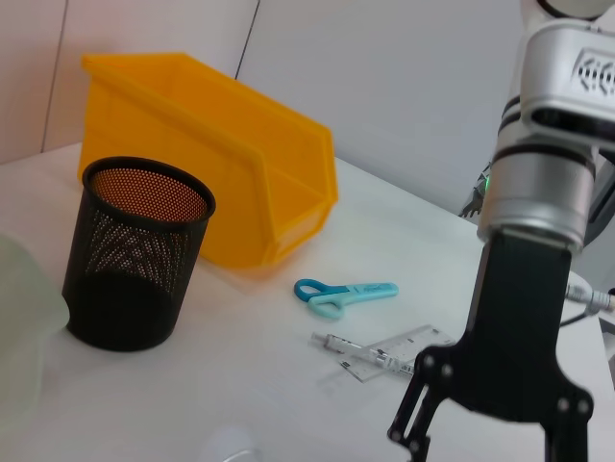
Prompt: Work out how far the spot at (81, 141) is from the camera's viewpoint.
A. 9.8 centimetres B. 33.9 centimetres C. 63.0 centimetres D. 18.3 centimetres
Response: C

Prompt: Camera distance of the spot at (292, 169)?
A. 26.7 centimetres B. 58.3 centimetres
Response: B

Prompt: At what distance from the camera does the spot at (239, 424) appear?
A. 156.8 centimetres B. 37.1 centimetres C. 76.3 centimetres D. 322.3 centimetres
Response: B

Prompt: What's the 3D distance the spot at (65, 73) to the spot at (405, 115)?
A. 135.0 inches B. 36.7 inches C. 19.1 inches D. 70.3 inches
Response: C

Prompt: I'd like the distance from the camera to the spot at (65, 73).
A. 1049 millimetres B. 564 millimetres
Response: B

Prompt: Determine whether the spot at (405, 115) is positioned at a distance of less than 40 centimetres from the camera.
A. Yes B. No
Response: B

